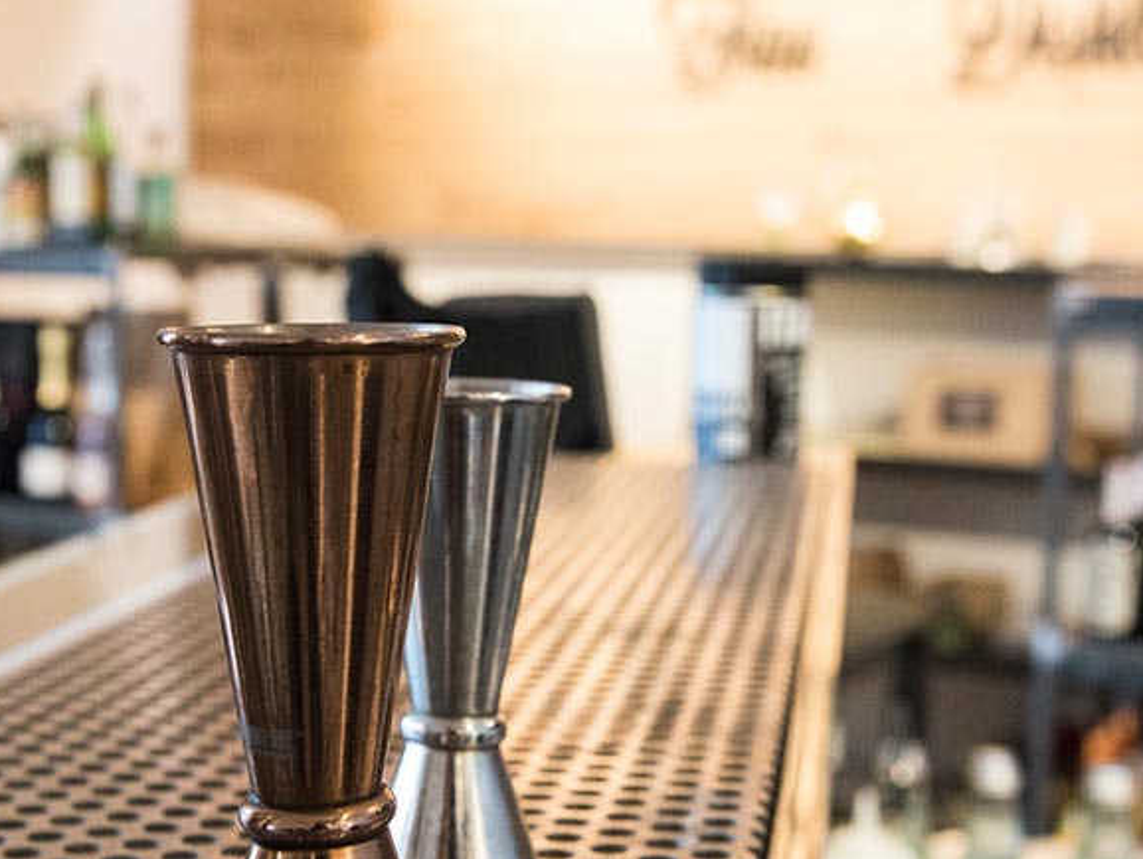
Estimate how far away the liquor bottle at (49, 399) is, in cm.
346.7
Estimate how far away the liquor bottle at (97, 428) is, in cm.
332.6
